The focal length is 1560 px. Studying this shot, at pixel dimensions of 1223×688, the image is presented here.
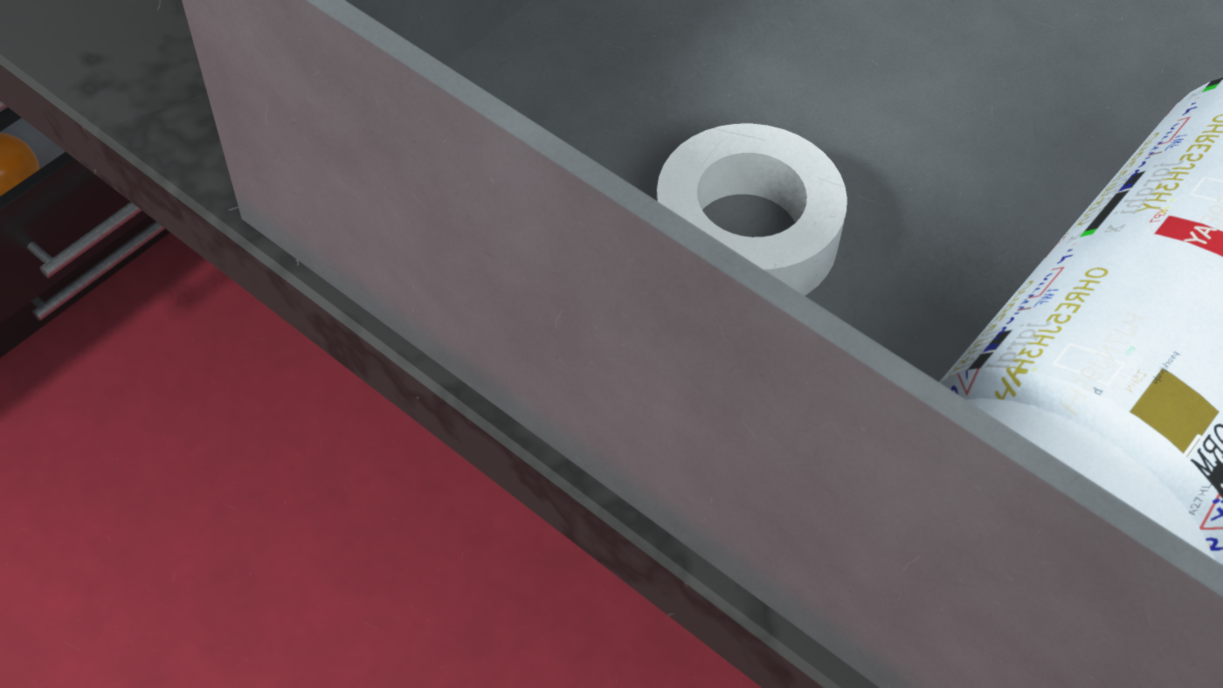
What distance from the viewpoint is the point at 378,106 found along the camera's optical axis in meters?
0.367

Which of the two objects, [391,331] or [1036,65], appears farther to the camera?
[1036,65]

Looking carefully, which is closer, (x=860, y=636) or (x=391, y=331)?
(x=860, y=636)

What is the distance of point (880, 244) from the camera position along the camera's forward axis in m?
0.469

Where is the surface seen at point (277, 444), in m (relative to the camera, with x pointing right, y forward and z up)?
(-0.299, 1.401, -0.090)

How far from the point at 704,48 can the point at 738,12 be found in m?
0.021

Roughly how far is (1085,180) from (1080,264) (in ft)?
0.399

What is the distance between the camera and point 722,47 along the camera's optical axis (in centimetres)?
51.4

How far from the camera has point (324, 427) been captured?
141.3 centimetres

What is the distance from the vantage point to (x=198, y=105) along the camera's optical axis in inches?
19.64

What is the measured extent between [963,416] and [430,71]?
0.454 feet

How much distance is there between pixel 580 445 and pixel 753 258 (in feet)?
0.244

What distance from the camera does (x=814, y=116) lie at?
19.60 inches

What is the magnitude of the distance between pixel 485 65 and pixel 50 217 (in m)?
0.884

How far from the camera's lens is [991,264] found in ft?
1.527

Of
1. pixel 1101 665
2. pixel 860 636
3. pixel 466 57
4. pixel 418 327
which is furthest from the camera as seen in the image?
pixel 466 57

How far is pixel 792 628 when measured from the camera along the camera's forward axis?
40.1 centimetres

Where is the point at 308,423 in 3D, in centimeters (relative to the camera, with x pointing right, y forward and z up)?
(-27.4, 141.5, -7.2)

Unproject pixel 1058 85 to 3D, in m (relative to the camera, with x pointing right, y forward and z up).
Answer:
(0.145, 0.508, 0.084)

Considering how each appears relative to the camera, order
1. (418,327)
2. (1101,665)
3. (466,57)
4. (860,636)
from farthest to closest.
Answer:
1. (466,57)
2. (418,327)
3. (860,636)
4. (1101,665)

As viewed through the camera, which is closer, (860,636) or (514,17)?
(860,636)

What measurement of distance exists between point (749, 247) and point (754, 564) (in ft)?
0.316

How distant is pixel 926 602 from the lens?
34.8 cm
